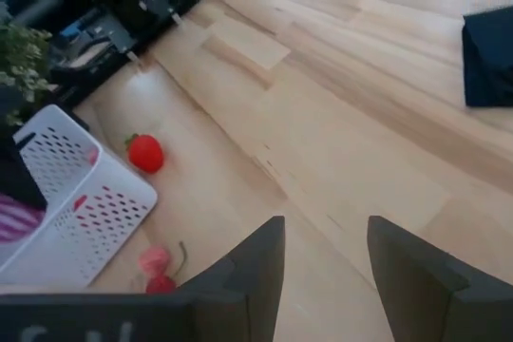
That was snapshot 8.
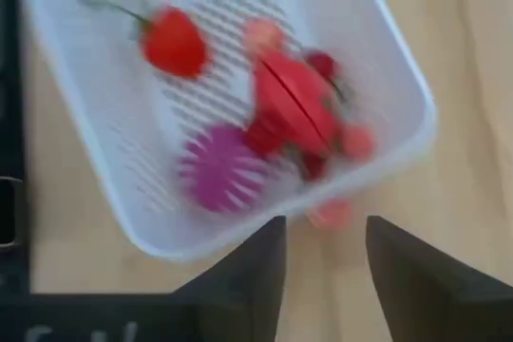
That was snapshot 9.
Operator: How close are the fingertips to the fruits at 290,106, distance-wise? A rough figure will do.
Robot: approximately 9 cm
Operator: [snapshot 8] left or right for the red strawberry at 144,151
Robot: left
